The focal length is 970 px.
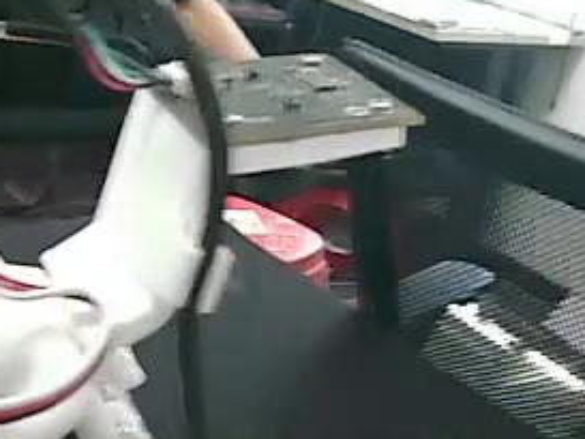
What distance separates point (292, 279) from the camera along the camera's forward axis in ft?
2.34

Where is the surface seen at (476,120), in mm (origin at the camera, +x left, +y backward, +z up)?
(-108, -571, 58)

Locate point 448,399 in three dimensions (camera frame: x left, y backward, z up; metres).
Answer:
(-0.098, -0.598, -0.113)

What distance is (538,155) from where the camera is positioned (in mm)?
549

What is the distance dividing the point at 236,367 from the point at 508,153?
0.21 meters

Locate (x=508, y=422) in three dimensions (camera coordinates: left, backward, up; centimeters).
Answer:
(-13.4, -58.6, -12.6)

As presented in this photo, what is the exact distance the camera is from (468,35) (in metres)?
2.11

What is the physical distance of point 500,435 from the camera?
0.57m

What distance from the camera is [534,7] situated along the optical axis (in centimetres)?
262.7

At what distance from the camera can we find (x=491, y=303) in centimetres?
62.9

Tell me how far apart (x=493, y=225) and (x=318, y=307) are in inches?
5.66

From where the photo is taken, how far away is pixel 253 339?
624mm

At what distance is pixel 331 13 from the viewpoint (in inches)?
92.43

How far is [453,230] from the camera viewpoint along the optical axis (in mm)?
628
